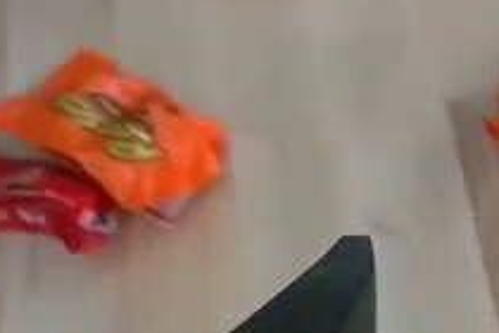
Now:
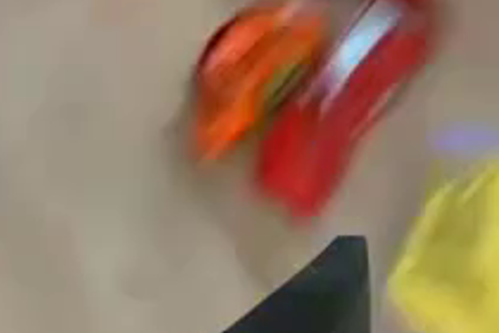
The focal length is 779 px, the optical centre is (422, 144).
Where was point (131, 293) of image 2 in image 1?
[381, 233]
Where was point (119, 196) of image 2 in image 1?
[396, 145]
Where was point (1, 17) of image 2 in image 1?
out of view
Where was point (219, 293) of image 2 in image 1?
[459, 264]
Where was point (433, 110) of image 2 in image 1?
out of view
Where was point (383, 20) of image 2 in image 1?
out of view
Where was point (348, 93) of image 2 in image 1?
out of view
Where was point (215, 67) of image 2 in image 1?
out of view
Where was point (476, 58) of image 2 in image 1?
out of view
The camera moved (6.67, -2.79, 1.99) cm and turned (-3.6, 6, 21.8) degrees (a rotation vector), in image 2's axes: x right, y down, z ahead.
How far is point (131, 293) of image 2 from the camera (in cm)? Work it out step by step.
In image 1: (381, 233)
Lens distortion: small
Corrected for the turn = (381, 233) rotated by (3.6, -6, -21.8) degrees = (328, 210)
Parallax in x = 328 - 131 = 197 px
Pixels from centre = 328 - 422 = -94 px
Depth = (focal length * move right - pixels from centre * move ahead) / parallax = (779 * 6.67 - (-94) * 1.99) / 197 = (5195.93 - (-187.06)) / 197 = 5382.99 / 197 = 27.3 cm
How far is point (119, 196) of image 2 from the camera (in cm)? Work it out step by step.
In image 1: (396, 145)
Lens distortion: small
Corrected for the turn = (396, 145) rotated by (3.6, -6, -21.8) degrees = (309, 122)
Parallax in x = 309 - 119 = 190 px
Pixels from centre = 309 - 422 = -113 px
Depth = (focal length * move right - pixels from centre * move ahead) / parallax = (779 * 6.67 - (-113) * 1.99) / 190 = (5195.93 - (-224.87)) / 190 = 5420.8 / 190 = 28.5 cm
